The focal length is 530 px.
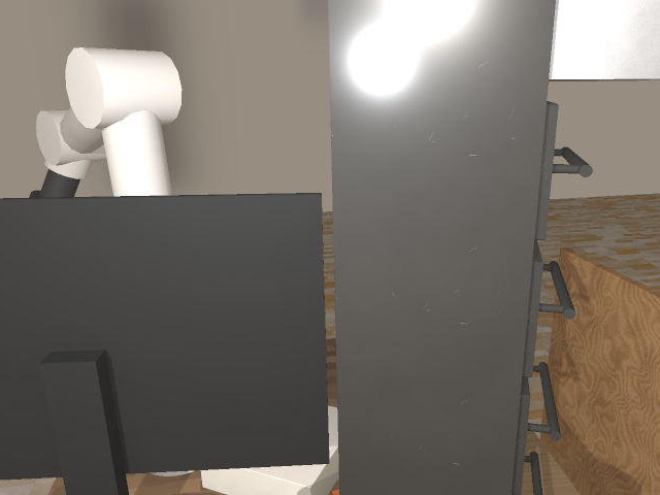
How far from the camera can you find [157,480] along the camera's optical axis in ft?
2.59

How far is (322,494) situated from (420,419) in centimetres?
29.7

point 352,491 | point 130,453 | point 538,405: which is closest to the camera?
point 352,491

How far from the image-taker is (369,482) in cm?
53.7

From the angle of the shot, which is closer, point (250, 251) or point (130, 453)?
point (250, 251)

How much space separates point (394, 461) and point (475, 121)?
0.33 meters

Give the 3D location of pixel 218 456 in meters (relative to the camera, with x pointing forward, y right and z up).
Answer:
(0.620, -0.128, -0.240)

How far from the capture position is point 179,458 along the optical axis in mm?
621

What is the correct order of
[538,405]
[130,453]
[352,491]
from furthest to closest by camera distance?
[538,405] > [130,453] > [352,491]

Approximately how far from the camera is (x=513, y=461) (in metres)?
0.48

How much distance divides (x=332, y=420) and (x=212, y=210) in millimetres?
431

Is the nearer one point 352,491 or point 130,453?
point 352,491

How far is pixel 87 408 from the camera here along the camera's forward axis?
571 millimetres

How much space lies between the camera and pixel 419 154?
0.43 metres

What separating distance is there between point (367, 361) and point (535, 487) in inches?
12.12

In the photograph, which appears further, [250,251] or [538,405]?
[538,405]

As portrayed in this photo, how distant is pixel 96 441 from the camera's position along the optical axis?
22.93 inches

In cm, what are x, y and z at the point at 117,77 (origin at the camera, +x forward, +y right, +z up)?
(65.9, -25.5, 20.5)

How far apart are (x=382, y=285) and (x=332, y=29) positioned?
0.22 m

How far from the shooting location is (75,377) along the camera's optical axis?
0.56m

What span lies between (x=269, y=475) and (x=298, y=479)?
40 mm

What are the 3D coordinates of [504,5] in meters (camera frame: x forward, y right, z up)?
(0.380, 0.128, 0.177)

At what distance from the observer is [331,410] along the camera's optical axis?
0.84m
